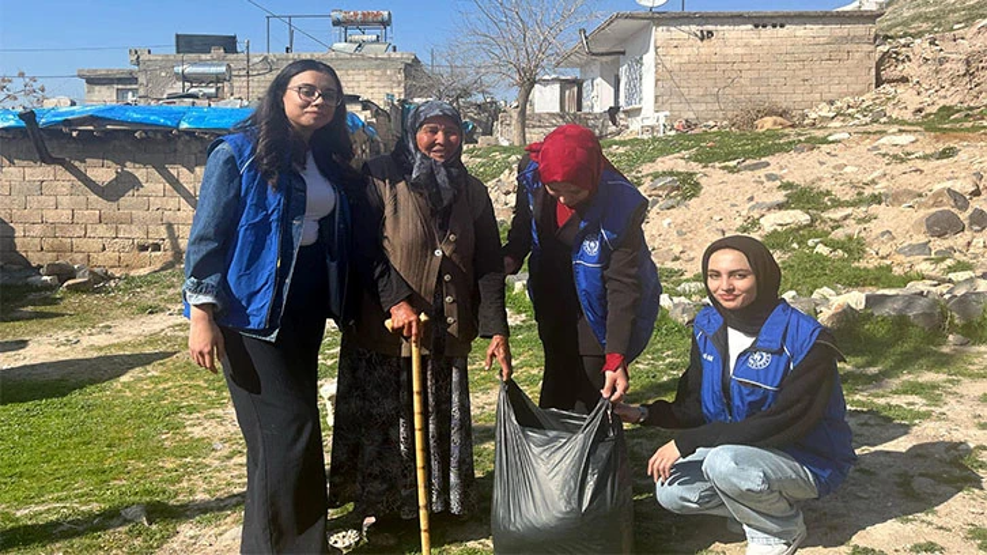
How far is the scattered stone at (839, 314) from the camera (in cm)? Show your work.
Opposite edges: (826, 327), (854, 308)
Actual span ≈ 26.1 cm
Span in pixels = sqrt((854 - 826)^2 + (327 - 308)^2) = 34 px
Focal length ≈ 770 px
Depth = focal length * actual span / span in pixels = 770 * 26.1 / 34 = 591.1 cm
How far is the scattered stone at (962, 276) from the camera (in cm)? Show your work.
Opposite edges: (946, 278), (976, 274)
Actual span ≈ 27.1 cm
Span in pixels = sqrt((976 - 946)^2 + (278 - 274)^2) = 30 px
Depth = focal length * actual span / span in pixels = 770 * 27.1 / 30 = 695.6 cm
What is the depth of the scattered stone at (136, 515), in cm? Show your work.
Opposite edges: (119, 512), (148, 520)
Actual span ≈ 12.9 cm
Span in pixels = sqrt((148 - 119)^2 + (520 - 512)^2) = 30 px
Depth = focal length * actual span / span in pixels = 770 * 12.9 / 30 = 331.1 cm
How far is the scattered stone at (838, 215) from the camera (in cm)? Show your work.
Opposite edges: (822, 216), (853, 212)
Actual span ≈ 35.9 cm
Span in pixels = sqrt((853 - 822)^2 + (216 - 212)^2) = 31 px
Depth = focal length * actual span / span in pixels = 770 * 35.9 / 31 = 891.7 cm
